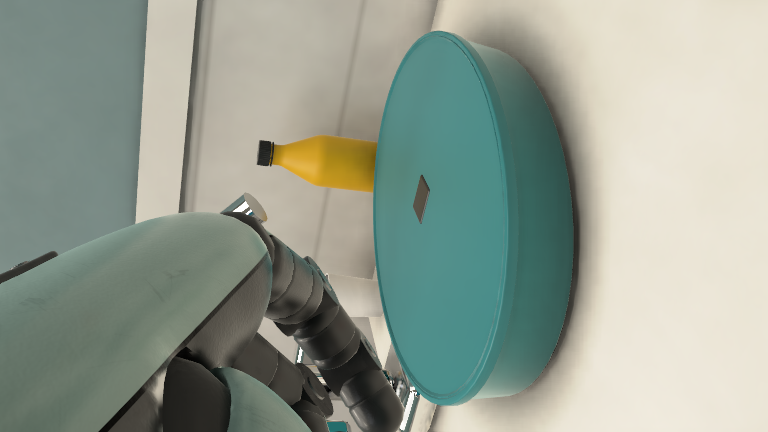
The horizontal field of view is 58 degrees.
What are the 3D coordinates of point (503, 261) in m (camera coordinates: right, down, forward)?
(0.086, 0.033, 0.504)

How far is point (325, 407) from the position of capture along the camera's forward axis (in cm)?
17.6

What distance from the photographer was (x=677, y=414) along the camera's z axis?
1.324 feet

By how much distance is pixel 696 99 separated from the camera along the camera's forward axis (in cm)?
41.7

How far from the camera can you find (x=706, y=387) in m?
0.38

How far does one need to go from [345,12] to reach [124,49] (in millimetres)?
300

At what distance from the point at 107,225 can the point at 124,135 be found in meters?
0.15

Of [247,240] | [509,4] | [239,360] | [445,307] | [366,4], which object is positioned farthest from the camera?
[366,4]

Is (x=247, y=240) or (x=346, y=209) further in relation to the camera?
(x=346, y=209)

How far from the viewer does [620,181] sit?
0.49 m

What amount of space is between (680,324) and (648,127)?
132mm

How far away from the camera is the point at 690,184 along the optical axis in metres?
0.41

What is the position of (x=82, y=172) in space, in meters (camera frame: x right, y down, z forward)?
(-0.433, -0.062, 1.005)

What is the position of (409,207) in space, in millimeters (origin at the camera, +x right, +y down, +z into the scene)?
(28, -9, 767)

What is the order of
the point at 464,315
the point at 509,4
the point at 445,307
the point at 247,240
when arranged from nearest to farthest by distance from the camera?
the point at 247,240, the point at 464,315, the point at 445,307, the point at 509,4

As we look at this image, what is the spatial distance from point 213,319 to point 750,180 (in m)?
0.35

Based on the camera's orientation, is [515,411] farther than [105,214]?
No

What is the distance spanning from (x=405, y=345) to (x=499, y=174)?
26.2 cm

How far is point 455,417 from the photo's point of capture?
73.9cm

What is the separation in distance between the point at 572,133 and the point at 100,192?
2.401 feet

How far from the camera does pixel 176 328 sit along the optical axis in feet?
0.30

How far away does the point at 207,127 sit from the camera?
100.3 centimetres

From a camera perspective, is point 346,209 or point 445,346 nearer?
point 445,346
